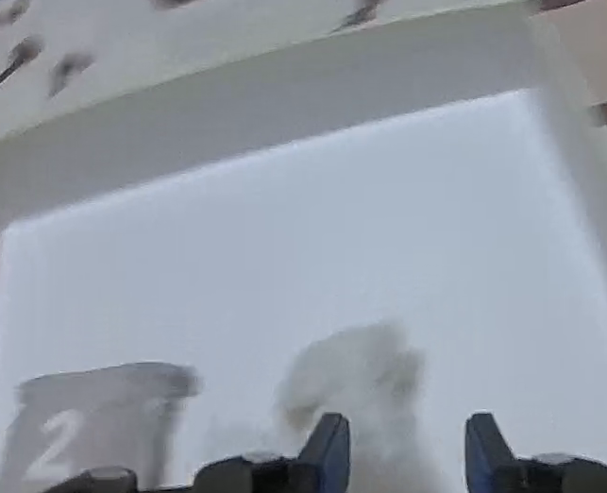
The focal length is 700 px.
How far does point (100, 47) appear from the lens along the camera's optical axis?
0.383m

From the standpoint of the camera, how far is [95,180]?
12.43 inches

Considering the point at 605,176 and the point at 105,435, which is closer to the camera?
the point at 605,176

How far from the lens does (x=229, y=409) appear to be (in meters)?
0.247

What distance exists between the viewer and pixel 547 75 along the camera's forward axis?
0.828ft

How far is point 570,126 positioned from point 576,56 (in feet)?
0.206

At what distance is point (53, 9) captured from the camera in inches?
15.97

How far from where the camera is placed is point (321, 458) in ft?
0.353

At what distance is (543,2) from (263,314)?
0.197 meters

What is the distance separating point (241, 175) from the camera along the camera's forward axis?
0.307m

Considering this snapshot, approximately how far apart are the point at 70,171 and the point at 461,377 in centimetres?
19.6

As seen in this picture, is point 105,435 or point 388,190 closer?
point 105,435

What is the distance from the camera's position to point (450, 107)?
29.7 centimetres

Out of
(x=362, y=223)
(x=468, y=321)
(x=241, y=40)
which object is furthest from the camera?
(x=241, y=40)

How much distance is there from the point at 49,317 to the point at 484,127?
205 millimetres

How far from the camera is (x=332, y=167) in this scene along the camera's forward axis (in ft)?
0.971

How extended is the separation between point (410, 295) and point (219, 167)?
110 millimetres

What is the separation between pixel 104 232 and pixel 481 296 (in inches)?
6.66

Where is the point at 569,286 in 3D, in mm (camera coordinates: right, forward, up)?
(95, 240, -14)

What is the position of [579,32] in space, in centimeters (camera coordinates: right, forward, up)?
(12.2, 28.9, 9.8)

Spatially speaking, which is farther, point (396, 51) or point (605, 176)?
point (396, 51)

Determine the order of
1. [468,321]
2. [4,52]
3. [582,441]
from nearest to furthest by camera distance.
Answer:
[582,441]
[468,321]
[4,52]

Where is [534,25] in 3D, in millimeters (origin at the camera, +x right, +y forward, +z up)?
(87, 250, 86)
